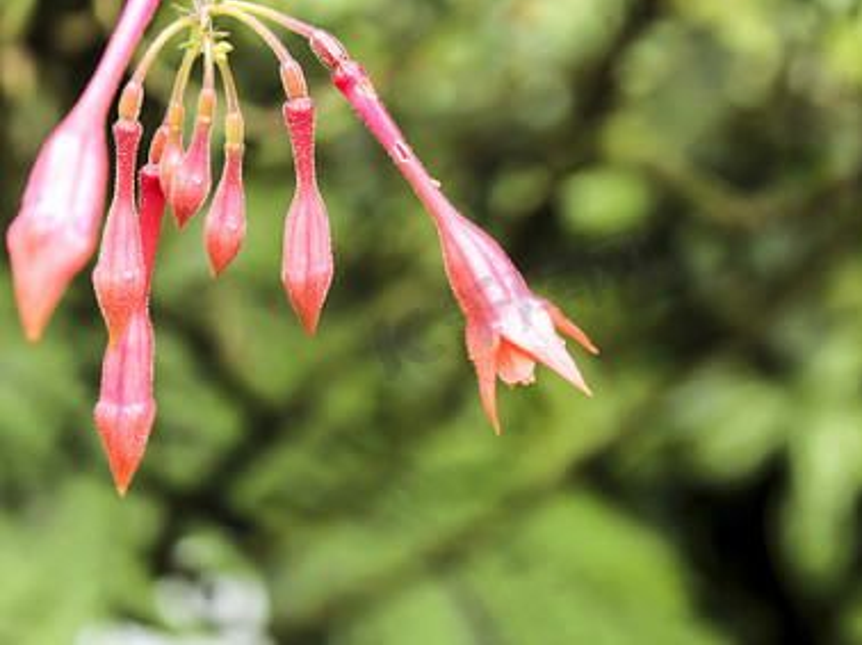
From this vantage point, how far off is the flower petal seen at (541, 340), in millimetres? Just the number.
244
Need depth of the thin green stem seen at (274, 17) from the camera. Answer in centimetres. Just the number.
22.8
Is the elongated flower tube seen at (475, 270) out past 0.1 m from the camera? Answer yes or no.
yes
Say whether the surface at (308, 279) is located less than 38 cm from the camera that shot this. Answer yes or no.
yes
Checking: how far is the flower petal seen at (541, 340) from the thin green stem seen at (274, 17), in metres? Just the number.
0.050
